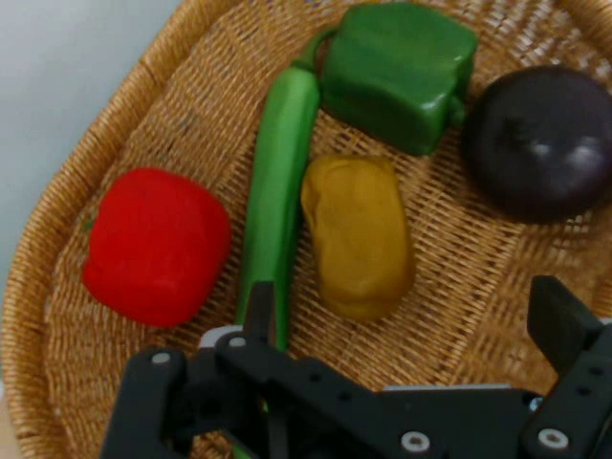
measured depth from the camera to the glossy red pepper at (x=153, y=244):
271 millimeters.
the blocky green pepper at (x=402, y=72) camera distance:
304 millimeters.
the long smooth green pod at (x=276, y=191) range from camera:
316 millimeters.
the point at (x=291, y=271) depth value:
321 millimeters.
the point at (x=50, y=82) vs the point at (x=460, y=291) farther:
The point at (x=50, y=82).
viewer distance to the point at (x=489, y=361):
306 millimeters.
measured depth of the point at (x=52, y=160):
364 millimeters.
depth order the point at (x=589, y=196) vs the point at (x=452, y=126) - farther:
The point at (x=452, y=126).
